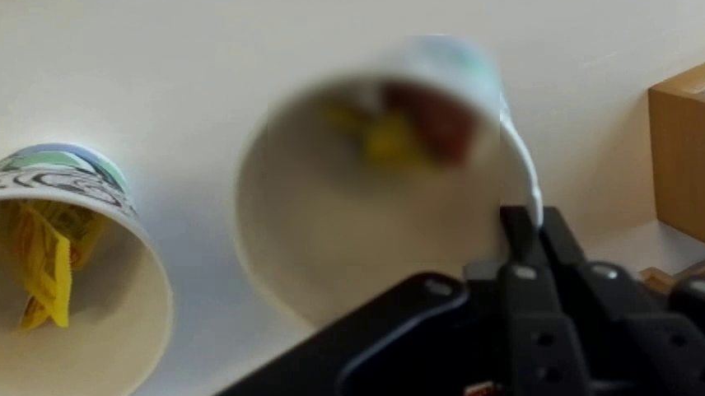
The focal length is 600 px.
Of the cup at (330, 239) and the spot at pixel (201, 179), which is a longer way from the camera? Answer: spot at pixel (201, 179)
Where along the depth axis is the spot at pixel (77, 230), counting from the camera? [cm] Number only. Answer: 27.0
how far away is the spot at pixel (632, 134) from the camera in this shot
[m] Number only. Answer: 0.413
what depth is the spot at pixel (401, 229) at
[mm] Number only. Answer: 203
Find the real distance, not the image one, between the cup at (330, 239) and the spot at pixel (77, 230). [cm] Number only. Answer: 13.2
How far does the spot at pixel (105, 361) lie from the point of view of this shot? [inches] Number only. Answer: 9.4
